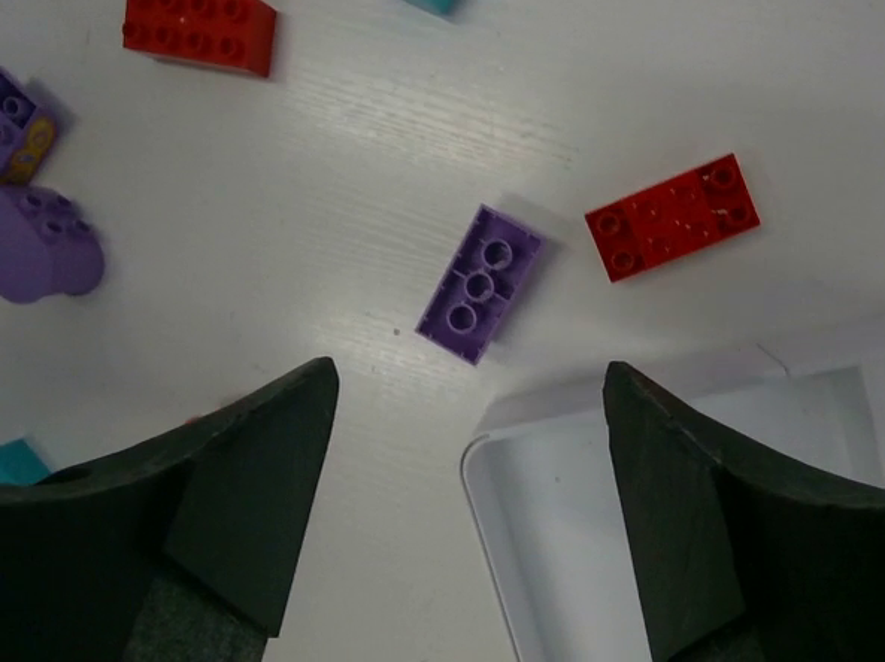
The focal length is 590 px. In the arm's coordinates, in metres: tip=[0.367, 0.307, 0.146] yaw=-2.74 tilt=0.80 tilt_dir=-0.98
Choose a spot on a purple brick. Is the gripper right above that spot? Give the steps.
Purple brick: at (481, 282)
Spot straight below the gripper: (533, 317)
Gap right in the image ~ -0.020 m
Gap up in the image ~ 0.017 m
Image right, in the arm's axes = (cos(yaw), sin(yaw)) = (cos(-2.74), sin(-2.74)) = (-0.920, -0.391)
Image up, in the arm's axes = (-sin(yaw), cos(yaw)) = (0.391, -0.920)
Move = gap right * image right + gap up * image up = -0.020 * (-0.920, -0.391) + 0.017 * (0.391, -0.920) = (0.025, -0.008) m
Target = tip + move = (0.367, 0.307) + (0.025, -0.008) = (0.392, 0.299) m
Length of the move = sqrt(0.025**2 + (-0.008)**2) = 0.026 m
Lined up (within 0.02 m)? 0.026 >= 0.02, so no
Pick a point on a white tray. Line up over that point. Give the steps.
White tray: at (552, 543)
Spot straight below the gripper: (533, 317)
Gap right in the image ~ 0.010 m
Gap up in the image ~ -0.106 m
Image right, in the arm's axes = (cos(yaw), sin(yaw)) = (cos(-2.74), sin(-2.74)) = (-0.920, -0.391)
Image up, in the arm's axes = (-sin(yaw), cos(yaw)) = (0.391, -0.920)
Move = gap right * image right + gap up * image up = 0.010 * (-0.920, -0.391) + (-0.106) * (0.391, -0.920) = (-0.051, 0.094) m
Target = tip + move = (0.367, 0.307) + (-0.051, 0.094) = (0.316, 0.401) m
Length of the move = sqrt((-0.051)**2 + 0.094**2) = 0.107 m
Lined up before the move (within 0.02 m)? 0.107 >= 0.02, so no
